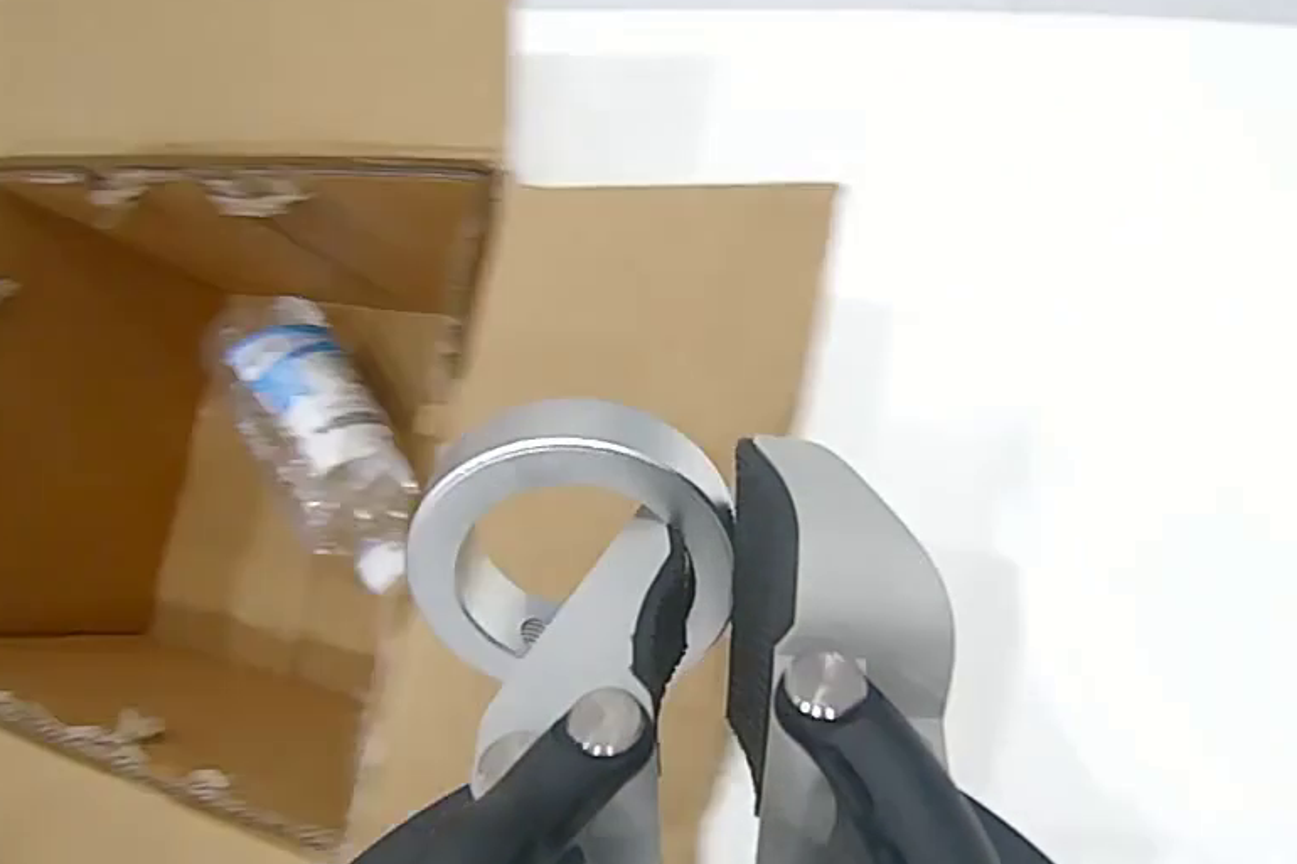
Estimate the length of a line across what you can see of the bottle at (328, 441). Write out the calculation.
Actual size ~ 7.0 cm
Edges: (270, 476), (382, 410)
Apparent size = sqrt((382 - 270)**2 + (476 - 410)**2) = 130 px
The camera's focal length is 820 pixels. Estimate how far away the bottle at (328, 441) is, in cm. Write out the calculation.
Distance from the camera = focal length * actual size / apparent size = 820 * 7.0 / 130 = 44.2 cm
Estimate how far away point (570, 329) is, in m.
0.26
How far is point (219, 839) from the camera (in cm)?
26.6
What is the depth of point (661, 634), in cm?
10.6
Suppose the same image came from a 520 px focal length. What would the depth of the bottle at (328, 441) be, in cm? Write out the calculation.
Distance from the camera = focal length * actual size / apparent size = 520 * 7.0 / 130 = 28.0 cm
